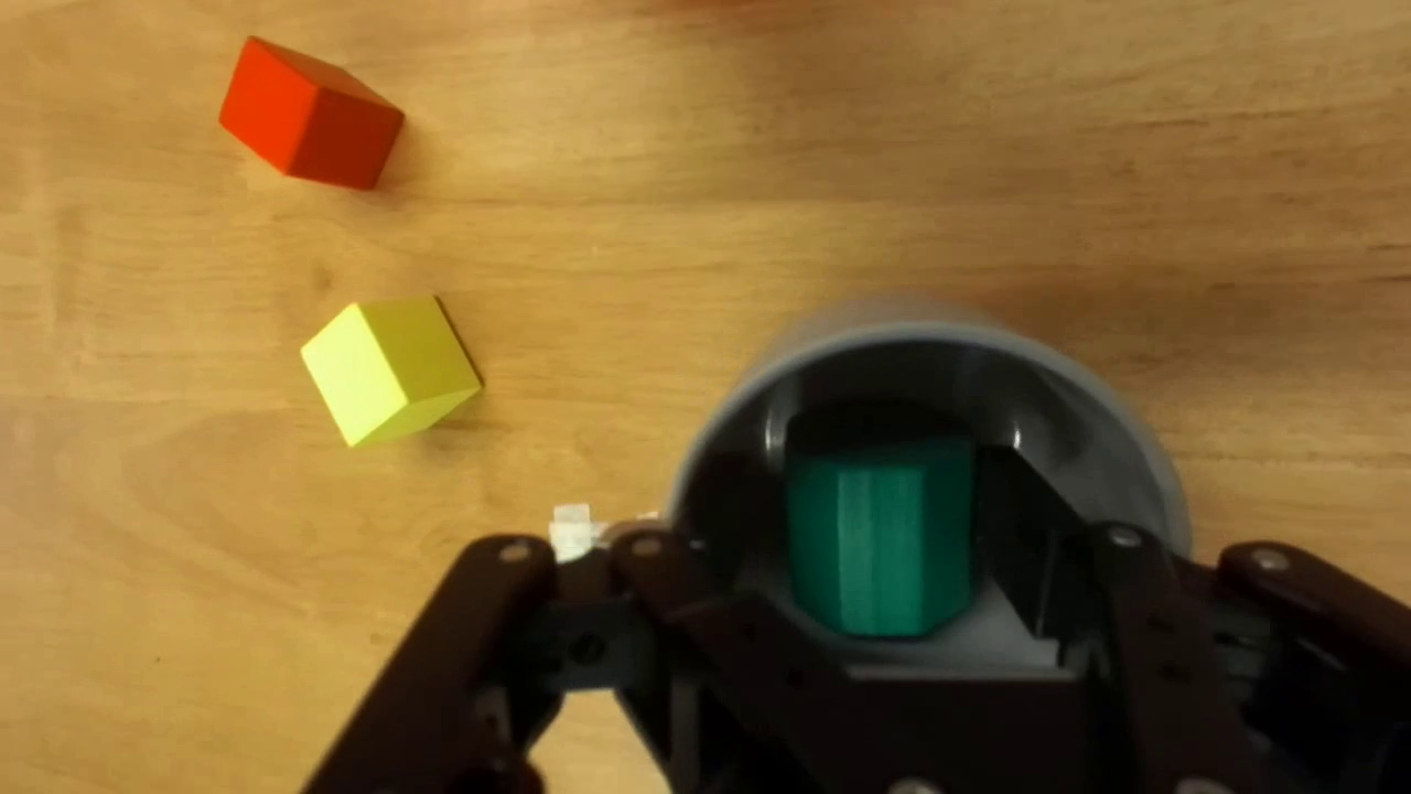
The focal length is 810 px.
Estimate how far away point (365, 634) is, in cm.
27.9
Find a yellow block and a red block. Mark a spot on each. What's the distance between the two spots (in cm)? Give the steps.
Yellow block: pixel (391, 371), depth: about 22.7 cm
Red block: pixel (315, 115), depth: about 22.6 cm
Difference in the image plane: about 7.5 cm
Depth difference = 22.7 - 22.6 = 0.1 cm
Total distance = sqrt(difference in the image plane^2 + depth difference^2) = sqrt(7.5^2 + 0.1^2) = 7.5 cm
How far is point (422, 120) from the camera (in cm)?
24.9
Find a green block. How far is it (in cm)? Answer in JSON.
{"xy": [881, 539], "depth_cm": 15.3}
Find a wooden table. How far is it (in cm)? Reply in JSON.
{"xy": [618, 243], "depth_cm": 22.6}
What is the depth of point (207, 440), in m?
0.302
